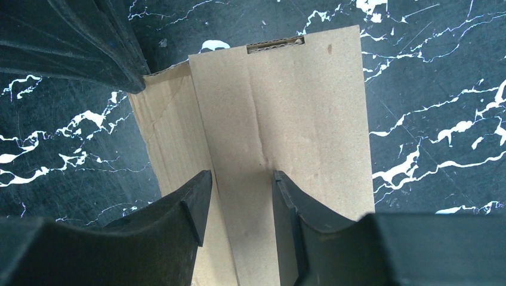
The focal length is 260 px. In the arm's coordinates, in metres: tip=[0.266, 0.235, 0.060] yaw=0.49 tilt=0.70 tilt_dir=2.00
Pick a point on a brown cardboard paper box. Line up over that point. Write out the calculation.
Brown cardboard paper box: pixel (246, 115)
Spot straight below the gripper: (239, 176)
Gap right in the image ≈ 0.004 m
Gap up in the image ≈ 0.034 m
Image right, in the arm's axes = (cos(yaw), sin(yaw)) = (cos(0.49), sin(0.49)) = (0.882, 0.471)
Image up, in the arm's axes = (-sin(yaw), cos(yaw)) = (-0.471, 0.882)
Move = gap right · image right + gap up · image up = 0.004 · (0.882, 0.471) + 0.034 · (-0.471, 0.882) = (-0.012, 0.032) m
Goal = tip + move = (0.266, 0.235) + (-0.012, 0.032) = (0.254, 0.267) m
Distance to move = √((-0.012)² + 0.032²) = 0.034 m
Lined up before the move (within 0.02 m)? 0.034 ≥ 0.02, so no
